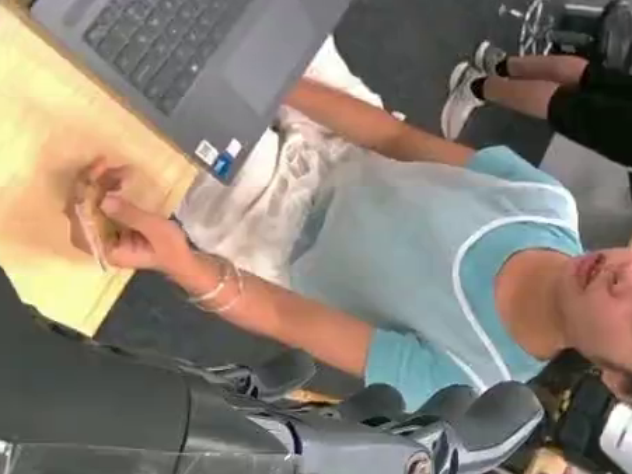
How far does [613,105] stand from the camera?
72.49 inches

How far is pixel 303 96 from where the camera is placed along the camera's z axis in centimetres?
90.7

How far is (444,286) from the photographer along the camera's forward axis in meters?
0.755

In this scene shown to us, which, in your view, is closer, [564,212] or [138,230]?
[138,230]

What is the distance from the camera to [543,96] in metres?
2.015

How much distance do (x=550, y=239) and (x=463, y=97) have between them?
161.6cm

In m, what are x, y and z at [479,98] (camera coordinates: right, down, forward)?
(0.619, -0.521, 2.230)

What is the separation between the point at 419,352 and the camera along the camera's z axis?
747 millimetres

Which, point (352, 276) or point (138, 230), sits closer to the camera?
point (138, 230)

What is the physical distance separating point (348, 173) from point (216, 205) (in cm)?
20.3

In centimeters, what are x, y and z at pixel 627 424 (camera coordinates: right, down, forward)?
(93.3, 56.3, 172.4)

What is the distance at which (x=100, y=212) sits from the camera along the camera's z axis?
20.76 inches

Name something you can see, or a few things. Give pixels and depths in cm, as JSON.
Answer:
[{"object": "card", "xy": [95, 232], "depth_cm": 52.9}]

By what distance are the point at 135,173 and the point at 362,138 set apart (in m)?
0.451

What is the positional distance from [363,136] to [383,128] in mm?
33

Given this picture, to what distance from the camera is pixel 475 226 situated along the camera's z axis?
760 mm

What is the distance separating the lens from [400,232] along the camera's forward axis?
0.814 metres
